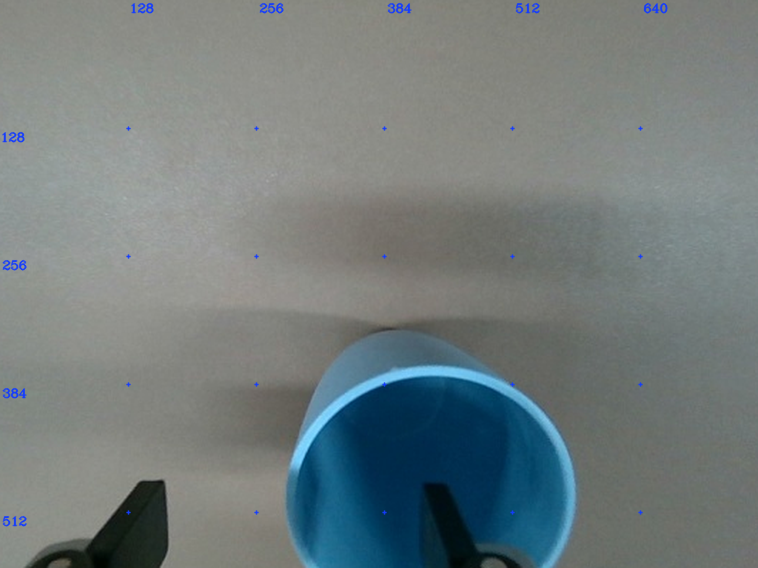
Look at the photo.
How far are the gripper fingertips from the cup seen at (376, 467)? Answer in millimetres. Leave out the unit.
66
